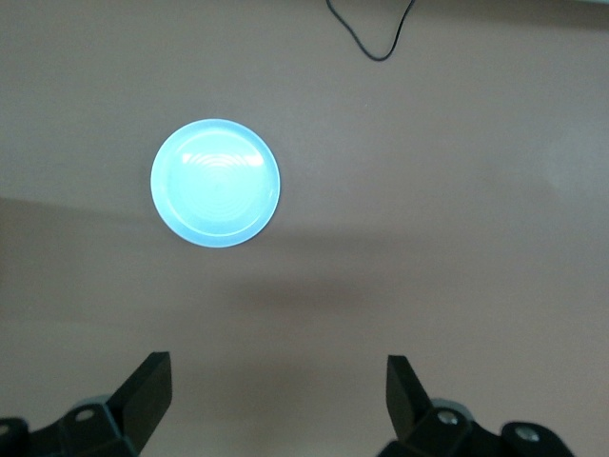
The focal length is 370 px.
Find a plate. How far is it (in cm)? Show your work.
Pixel: (214, 176)
Edge pixels: (150, 183), (279, 183)
Span in the image = 279 − 150 = 129 px
True span ≈ 18.6 cm
Depth = focal length × true span ÷ span in the image = 370 × 18.6 ÷ 129 = 53.3 cm
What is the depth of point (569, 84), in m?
0.58
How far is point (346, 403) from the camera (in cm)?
61.8
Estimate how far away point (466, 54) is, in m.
0.56
